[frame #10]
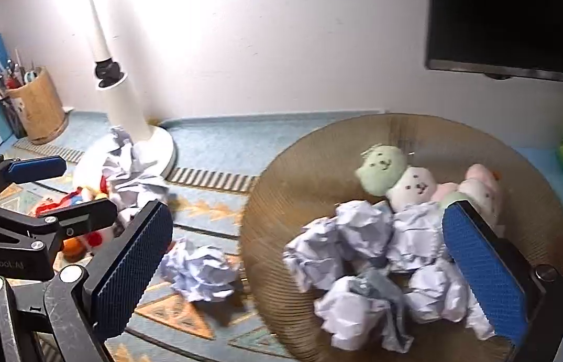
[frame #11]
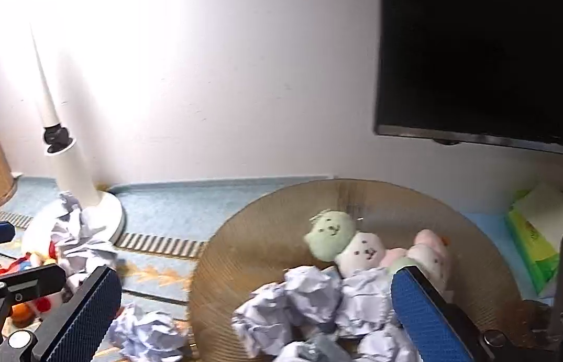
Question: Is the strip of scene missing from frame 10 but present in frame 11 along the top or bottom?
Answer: Top

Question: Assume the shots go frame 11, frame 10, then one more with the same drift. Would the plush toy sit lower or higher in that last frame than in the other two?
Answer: Higher

